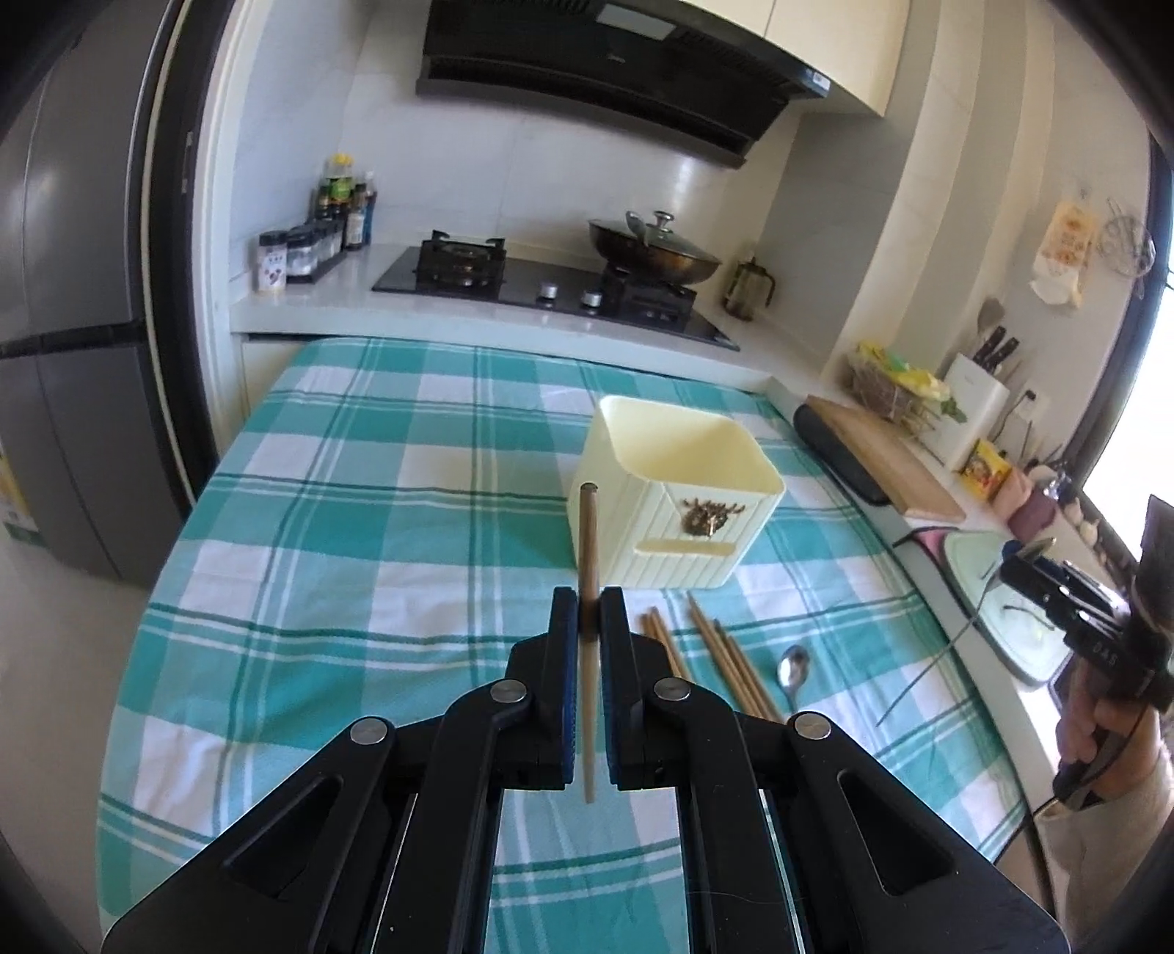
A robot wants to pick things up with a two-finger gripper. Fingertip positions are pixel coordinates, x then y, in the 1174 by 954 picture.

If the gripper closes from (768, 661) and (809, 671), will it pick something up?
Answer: Yes

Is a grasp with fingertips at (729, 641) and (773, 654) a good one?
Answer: No

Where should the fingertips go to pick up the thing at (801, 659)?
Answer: [[759, 666], [817, 672]]

